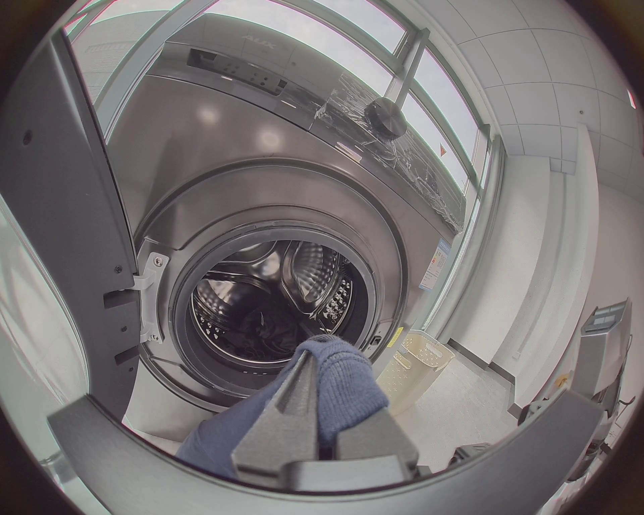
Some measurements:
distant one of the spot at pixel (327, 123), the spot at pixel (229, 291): the spot at pixel (229, 291)
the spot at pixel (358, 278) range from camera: 27.7 cm
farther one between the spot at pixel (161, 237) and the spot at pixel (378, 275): the spot at pixel (378, 275)
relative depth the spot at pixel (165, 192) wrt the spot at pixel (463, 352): -145.6 cm
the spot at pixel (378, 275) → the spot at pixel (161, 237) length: 30.2 cm
